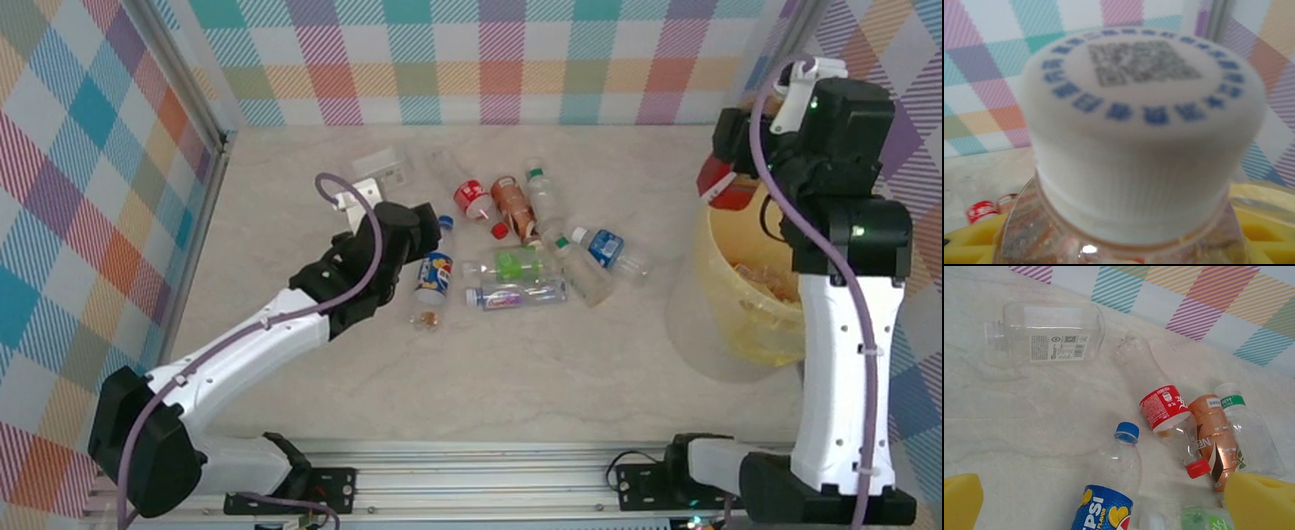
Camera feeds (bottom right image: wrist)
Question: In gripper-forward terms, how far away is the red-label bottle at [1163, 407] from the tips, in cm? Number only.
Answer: 22.6

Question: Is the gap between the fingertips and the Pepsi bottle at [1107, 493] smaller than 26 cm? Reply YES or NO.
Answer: YES

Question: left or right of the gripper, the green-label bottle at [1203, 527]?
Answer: right

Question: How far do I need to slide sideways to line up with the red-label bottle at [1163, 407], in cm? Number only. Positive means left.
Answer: -8.6

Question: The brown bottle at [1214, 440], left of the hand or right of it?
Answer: right

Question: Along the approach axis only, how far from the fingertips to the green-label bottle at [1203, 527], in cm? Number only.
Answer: 10.3

